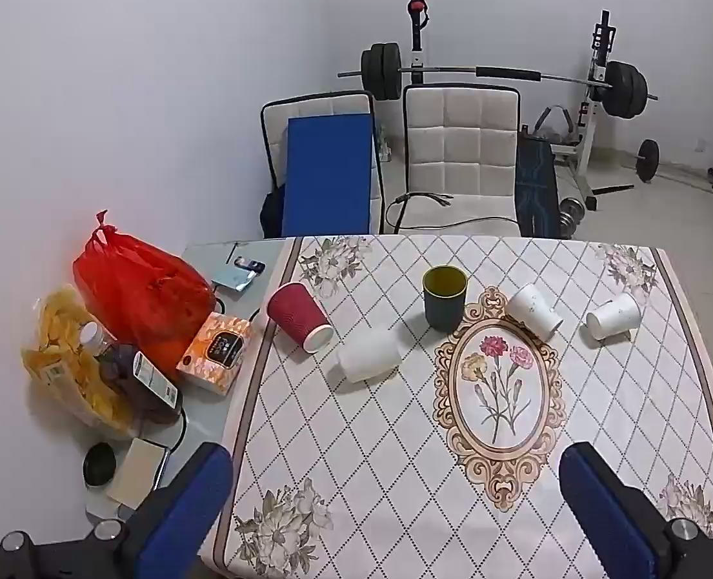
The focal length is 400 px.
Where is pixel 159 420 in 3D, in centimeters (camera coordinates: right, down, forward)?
(-36.5, 22.7, 62.7)

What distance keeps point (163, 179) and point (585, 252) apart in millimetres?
974

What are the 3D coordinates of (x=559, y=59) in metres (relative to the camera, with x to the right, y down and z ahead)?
(1.118, -1.374, 1.786)

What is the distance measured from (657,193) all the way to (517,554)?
8.339ft

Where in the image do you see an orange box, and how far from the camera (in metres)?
(216,352), 0.653 metres

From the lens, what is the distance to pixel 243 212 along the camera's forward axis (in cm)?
126.4

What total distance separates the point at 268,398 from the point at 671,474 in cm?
67.9

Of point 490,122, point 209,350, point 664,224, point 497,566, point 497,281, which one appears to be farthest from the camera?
point 664,224

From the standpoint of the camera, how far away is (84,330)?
482 millimetres

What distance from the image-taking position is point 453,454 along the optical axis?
0.525 metres

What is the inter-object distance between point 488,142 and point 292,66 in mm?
892

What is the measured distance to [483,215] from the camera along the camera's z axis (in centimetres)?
131.5

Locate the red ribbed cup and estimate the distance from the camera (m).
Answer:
(300, 317), 0.658 m

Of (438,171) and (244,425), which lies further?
(438,171)

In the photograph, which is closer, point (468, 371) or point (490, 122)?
point (468, 371)

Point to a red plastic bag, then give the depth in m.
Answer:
[140,290], 0.630 m

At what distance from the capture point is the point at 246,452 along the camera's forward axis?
0.576 metres

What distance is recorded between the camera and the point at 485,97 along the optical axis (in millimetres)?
1155

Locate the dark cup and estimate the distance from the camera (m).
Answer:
[445,297], 0.593 m

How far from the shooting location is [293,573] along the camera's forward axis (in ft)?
1.431

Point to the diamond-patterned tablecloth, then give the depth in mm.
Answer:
(392, 470), 523 mm

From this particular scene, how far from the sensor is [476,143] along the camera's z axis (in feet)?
4.168

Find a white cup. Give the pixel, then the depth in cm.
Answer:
(370, 355), 60.6 cm
